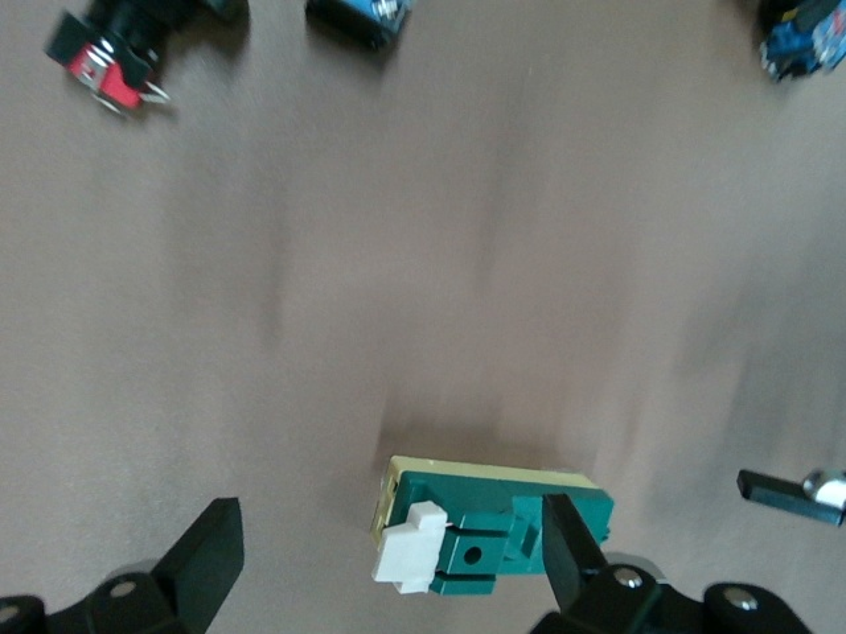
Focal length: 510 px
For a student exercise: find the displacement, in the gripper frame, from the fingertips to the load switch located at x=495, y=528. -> right 42 mm, down 41 mm and forward 59 mm
